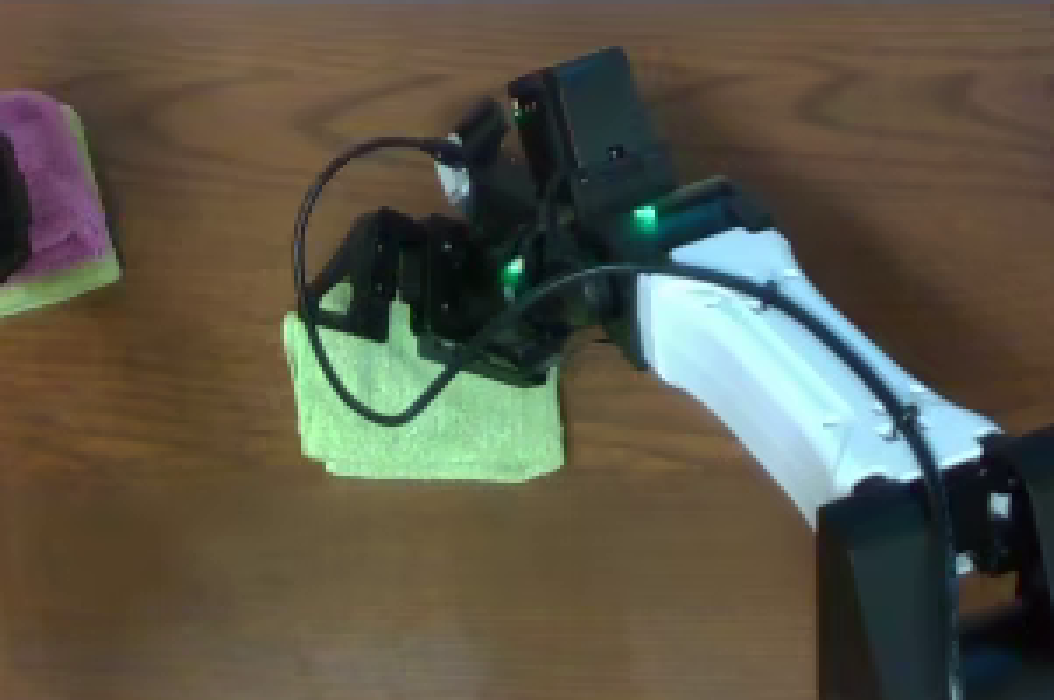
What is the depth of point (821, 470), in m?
0.578
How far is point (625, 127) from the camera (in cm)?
73.7
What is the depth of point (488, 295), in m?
0.814
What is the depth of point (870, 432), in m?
0.566
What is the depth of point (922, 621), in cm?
52.9
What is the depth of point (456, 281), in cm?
82.4
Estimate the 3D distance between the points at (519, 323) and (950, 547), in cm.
30.5
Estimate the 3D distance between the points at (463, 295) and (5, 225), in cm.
23.2
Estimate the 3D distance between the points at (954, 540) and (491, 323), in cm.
32.0
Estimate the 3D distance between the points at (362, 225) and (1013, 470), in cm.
39.3
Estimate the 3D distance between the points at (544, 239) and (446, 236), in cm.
5.3
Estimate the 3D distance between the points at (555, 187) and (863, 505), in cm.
29.3
